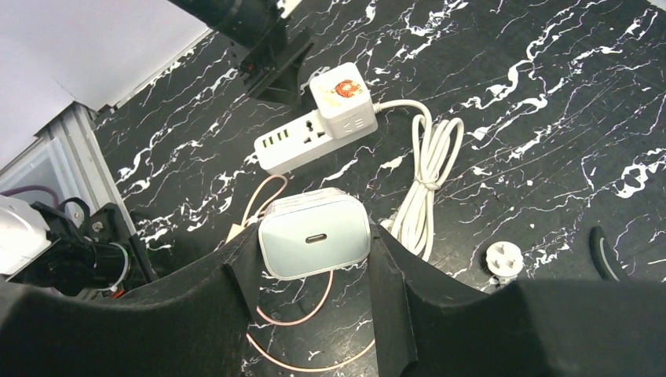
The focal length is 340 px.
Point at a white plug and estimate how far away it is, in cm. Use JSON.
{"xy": [503, 254], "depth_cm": 33.4}
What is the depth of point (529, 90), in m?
0.41
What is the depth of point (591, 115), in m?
0.38
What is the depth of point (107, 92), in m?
0.61
